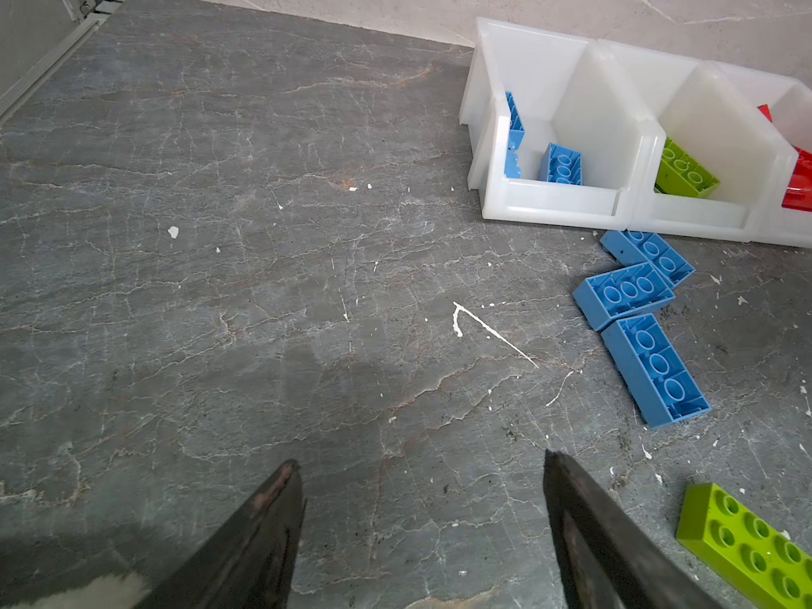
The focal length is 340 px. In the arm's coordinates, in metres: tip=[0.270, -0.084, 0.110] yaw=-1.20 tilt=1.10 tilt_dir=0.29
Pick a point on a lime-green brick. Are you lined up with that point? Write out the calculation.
Lime-green brick: at (735, 542)
Spot straight below the gripper: (396, 517)
Offset right in the image ~ 0.169 m
Offset up in the image ~ -0.012 m
Image right, in the arm's axes = (cos(yaw), sin(yaw)) = (cos(-1.20), sin(-1.20)) = (0.362, -0.932)
Image up, in the arm's axes = (-sin(yaw), cos(yaw)) = (0.932, 0.362)
Move = offset right * image right + offset up * image up = 0.169 * (0.362, -0.932) + (-0.012) * (0.932, 0.362) = (0.050, -0.162) m
Target = tip + move = (0.270, -0.084) + (0.050, -0.162) = (0.320, -0.246) m
Length of the move = sqrt(0.050**2 + (-0.162)**2) = 0.170 m
Lined up (within 0.02 m)? 0.170 >= 0.02, so no
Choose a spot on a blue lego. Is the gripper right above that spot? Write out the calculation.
Blue lego: at (623, 293)
Spot straight below the gripper: (396, 517)
Offset right in the image ~ 0.155 m
Offset up in the image ~ 0.125 m
Image right, in the arm's axes = (cos(yaw), sin(yaw)) = (cos(-1.20), sin(-1.20)) = (0.362, -0.932)
Image up, in the arm's axes = (-sin(yaw), cos(yaw)) = (0.932, 0.362)
Move = offset right * image right + offset up * image up = 0.155 * (0.362, -0.932) + 0.125 * (0.932, 0.362) = (0.173, -0.099) m
Target = tip + move = (0.270, -0.084) + (0.173, -0.099) = (0.443, -0.183) m
Length of the move = sqrt(0.173**2 + (-0.099)**2) = 0.199 m
Lined up (within 0.02 m)? 0.199 >= 0.02, so no
